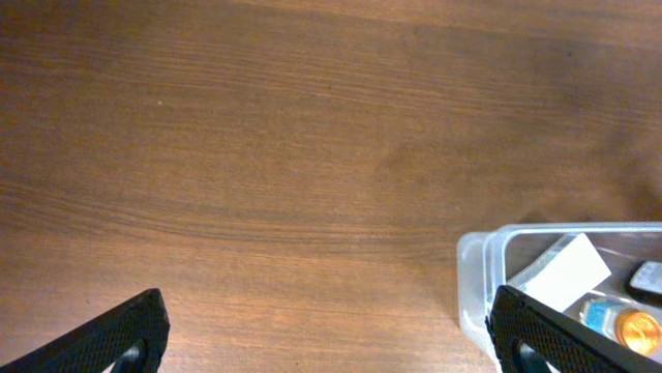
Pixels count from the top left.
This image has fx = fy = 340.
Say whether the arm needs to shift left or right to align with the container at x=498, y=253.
right
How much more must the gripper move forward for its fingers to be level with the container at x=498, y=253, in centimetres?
~15.5 cm
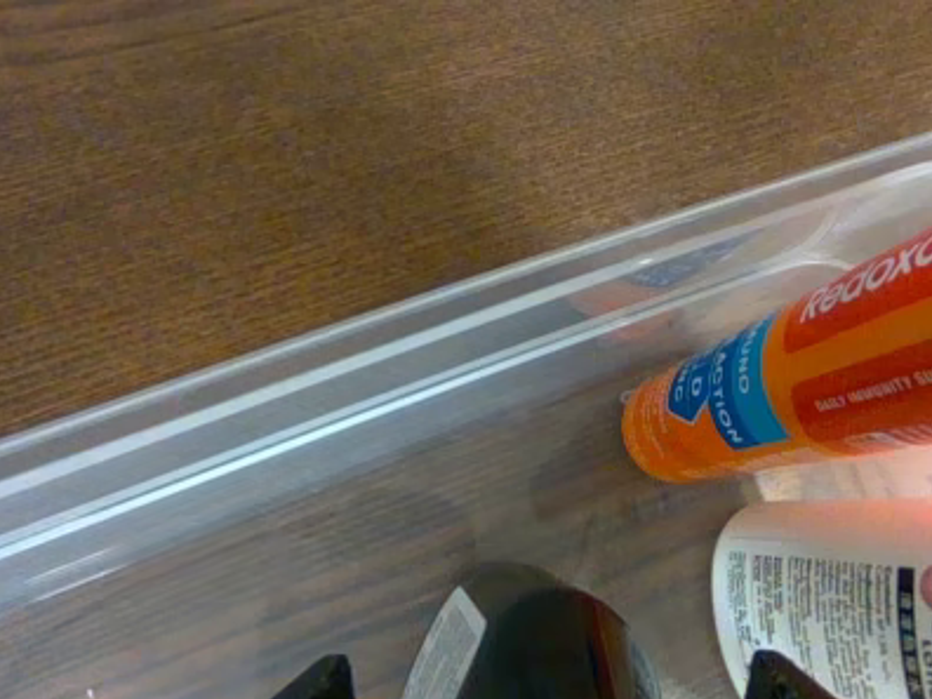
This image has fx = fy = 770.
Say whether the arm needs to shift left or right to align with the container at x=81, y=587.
left
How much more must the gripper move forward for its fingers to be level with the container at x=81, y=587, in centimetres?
~6.1 cm
